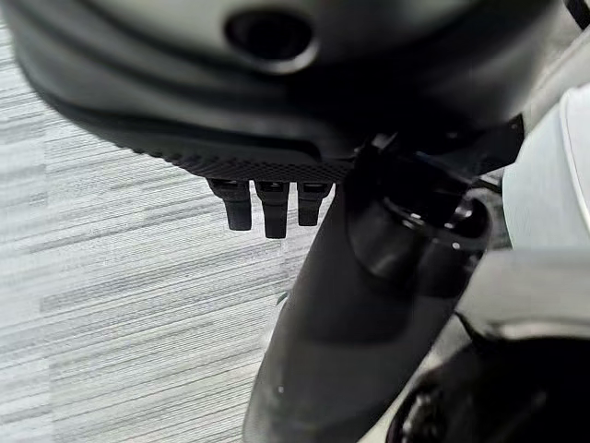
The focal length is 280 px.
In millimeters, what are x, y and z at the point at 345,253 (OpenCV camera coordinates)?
(9, 5, 69)

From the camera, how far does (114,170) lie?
0.611 meters

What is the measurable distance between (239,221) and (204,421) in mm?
528

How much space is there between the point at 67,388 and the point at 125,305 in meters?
0.172

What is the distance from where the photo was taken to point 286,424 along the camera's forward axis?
10.4 cm

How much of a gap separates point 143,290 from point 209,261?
13.8 cm

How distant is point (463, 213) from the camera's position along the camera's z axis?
6.3 centimetres

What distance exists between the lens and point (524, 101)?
6.1 centimetres

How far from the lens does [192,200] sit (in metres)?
0.612

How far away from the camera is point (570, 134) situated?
1.198ft

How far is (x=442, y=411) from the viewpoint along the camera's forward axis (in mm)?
160

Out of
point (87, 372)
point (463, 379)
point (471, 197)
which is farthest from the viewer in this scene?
point (87, 372)

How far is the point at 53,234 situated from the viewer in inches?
22.37

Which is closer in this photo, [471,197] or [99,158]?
[471,197]

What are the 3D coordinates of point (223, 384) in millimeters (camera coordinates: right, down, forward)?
(-162, 289, 533)

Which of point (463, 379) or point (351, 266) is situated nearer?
point (351, 266)

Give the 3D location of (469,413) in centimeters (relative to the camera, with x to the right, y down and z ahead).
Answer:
(8.7, 9.8, 15.1)

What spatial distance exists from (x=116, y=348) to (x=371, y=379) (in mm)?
624

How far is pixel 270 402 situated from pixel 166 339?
1.754 feet

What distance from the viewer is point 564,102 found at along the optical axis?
1.240 feet

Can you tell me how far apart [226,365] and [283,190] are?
0.529 m

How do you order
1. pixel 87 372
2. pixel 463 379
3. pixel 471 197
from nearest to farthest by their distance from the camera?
pixel 471 197 → pixel 463 379 → pixel 87 372
